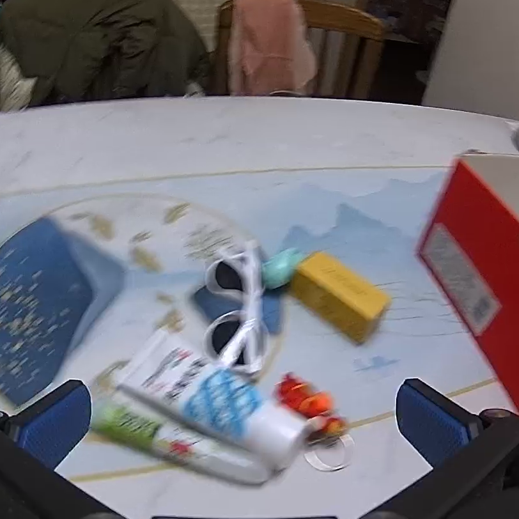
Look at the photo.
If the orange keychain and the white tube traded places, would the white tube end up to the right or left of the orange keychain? right
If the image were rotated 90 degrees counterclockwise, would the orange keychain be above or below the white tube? above
